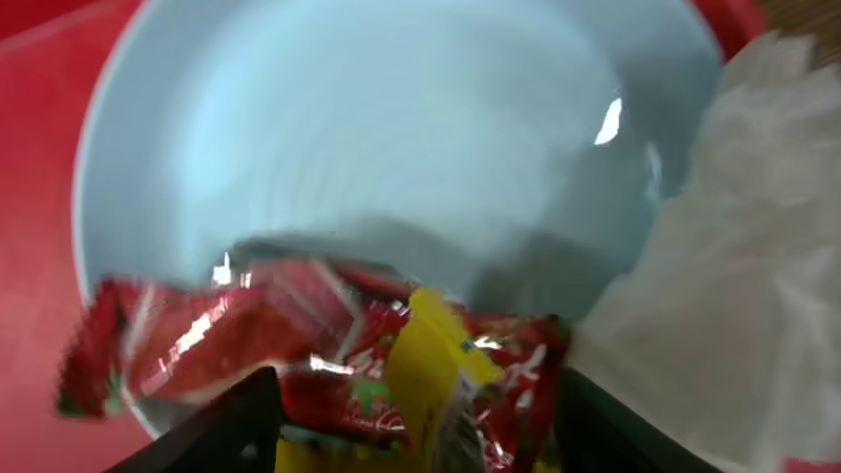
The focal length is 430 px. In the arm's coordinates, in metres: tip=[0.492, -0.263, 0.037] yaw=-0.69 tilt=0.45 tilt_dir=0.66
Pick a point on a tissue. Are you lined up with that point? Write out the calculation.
Tissue: pixel (711, 275)
Where the gripper would land: (416, 388)
Gap right in the image ≈ 0.065 m
Gap up in the image ≈ 0.025 m
Image right, in the arm's axes = (cos(yaw), sin(yaw)) = (cos(-0.69), sin(-0.69)) = (0.771, -0.637)
Image up, in the arm's axes = (-sin(yaw), cos(yaw)) = (0.637, 0.771)
Move = gap right × image right + gap up × image up = 0.065 × (0.771, -0.637) + 0.025 × (0.637, 0.771) = (0.066, -0.022) m
Target = tip + move = (0.492, -0.263) + (0.066, -0.022) = (0.558, -0.285) m
Length of the move = √(0.066² + (-0.022)²) = 0.070 m
Lined up (within 0.02 m)? 0.070 ≥ 0.02, so no
